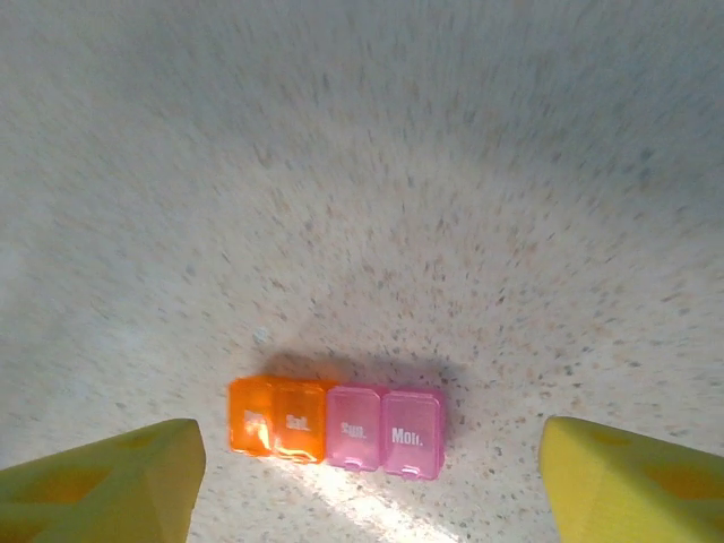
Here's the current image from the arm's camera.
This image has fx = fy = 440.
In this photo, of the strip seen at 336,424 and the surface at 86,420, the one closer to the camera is the strip seen at 336,424.
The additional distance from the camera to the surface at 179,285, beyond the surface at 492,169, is 0.059 metres.
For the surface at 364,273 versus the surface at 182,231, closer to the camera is the surface at 364,273.
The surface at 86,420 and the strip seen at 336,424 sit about 0.197 metres from each other.
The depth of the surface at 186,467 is 0.086 metres.
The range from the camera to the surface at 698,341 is 0.192 metres.
